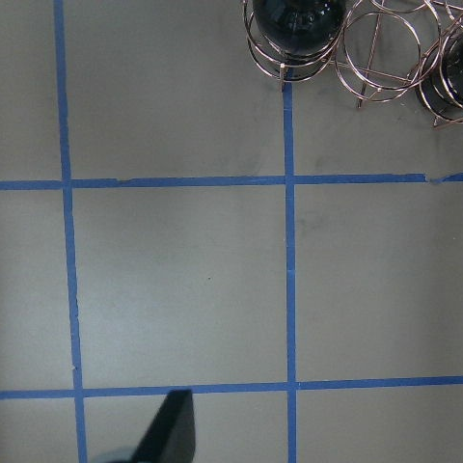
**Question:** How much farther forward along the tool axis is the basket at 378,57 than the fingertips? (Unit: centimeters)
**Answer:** 34.6 cm.

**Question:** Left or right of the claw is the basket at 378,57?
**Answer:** Right.

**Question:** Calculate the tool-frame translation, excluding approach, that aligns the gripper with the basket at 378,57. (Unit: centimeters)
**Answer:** 8.0 cm to the right, 21.7 cm up.

